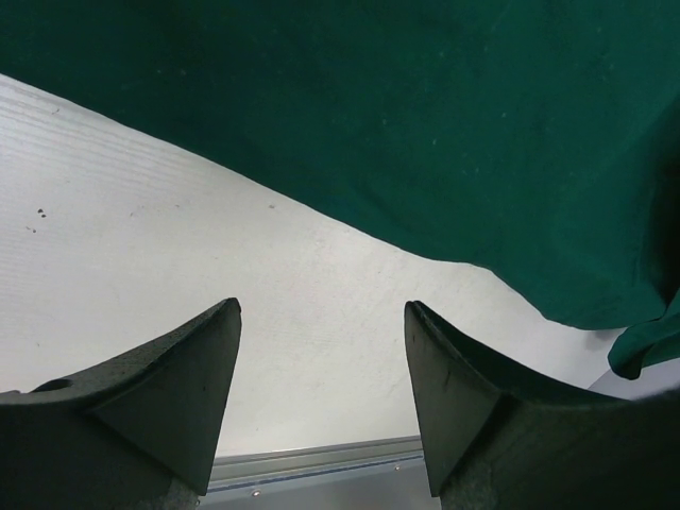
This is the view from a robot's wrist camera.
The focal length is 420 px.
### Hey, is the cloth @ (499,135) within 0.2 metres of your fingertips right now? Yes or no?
Yes

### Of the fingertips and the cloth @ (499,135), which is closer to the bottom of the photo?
The fingertips

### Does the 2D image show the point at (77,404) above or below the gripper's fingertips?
Below

